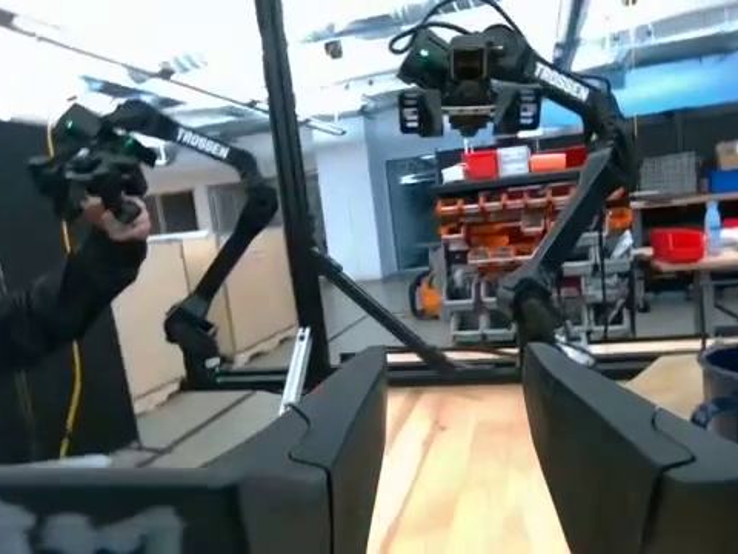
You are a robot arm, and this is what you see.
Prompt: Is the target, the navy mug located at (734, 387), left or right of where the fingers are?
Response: From what I can see, right.

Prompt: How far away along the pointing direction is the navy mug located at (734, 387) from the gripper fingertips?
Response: 21.3 cm along the approach axis.

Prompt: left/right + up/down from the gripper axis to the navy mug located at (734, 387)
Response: Shift 22.8 cm to the right and 14.4 cm down.

